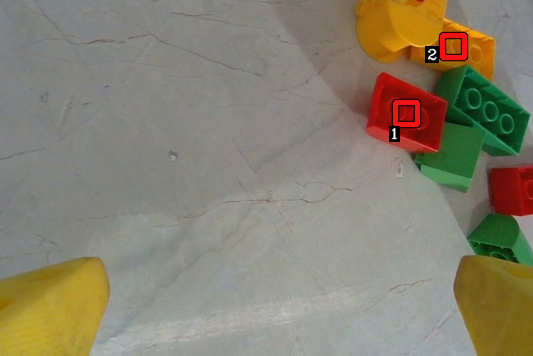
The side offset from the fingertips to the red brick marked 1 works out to 7.3 centimeters right.
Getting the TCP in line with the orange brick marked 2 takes 11.6 centimeters right and 3.0 centimeters up.
